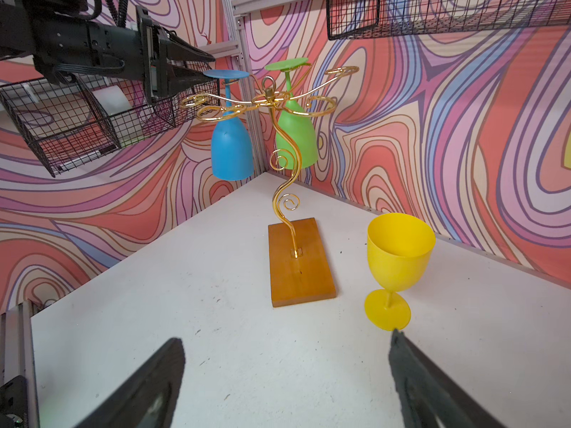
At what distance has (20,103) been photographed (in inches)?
17.18

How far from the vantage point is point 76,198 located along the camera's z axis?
564mm

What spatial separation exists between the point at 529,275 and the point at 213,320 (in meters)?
0.582

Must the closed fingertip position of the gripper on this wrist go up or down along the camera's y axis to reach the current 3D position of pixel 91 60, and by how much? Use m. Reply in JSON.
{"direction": "up", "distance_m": 0.226}

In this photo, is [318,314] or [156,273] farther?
[156,273]

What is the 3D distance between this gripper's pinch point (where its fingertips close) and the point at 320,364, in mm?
326

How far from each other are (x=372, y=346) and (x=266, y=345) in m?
0.170

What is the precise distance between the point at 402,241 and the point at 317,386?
0.768 ft

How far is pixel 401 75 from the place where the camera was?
0.483 metres

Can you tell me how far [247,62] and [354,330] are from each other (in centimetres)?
73.8

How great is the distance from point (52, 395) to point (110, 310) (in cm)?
14.3

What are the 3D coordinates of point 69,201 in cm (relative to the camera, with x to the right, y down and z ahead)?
(-50.8, -2.8, 55.7)

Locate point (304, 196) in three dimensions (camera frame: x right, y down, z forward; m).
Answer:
(0.057, -0.049, 0.728)

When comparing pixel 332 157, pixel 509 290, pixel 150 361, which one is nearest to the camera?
pixel 150 361

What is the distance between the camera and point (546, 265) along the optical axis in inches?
17.77

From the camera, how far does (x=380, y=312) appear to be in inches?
16.42

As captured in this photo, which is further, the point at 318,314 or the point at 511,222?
the point at 511,222

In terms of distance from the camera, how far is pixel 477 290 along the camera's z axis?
16.93 inches

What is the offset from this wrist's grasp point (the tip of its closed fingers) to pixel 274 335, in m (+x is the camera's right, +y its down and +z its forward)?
(-0.016, 0.146, 0.319)

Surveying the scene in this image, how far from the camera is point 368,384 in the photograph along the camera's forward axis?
0.342m

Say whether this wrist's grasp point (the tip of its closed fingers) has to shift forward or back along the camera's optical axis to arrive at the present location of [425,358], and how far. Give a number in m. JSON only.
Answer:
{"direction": "back", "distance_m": 0.018}

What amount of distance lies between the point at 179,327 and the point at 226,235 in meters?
0.240

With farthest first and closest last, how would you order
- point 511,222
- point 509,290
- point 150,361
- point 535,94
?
point 511,222
point 509,290
point 535,94
point 150,361

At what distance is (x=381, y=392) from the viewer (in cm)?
33.3

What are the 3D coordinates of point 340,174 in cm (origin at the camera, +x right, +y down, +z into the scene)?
(15.9, -10.8, 69.6)

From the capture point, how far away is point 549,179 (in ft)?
1.311

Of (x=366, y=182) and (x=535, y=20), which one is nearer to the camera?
(x=535, y=20)
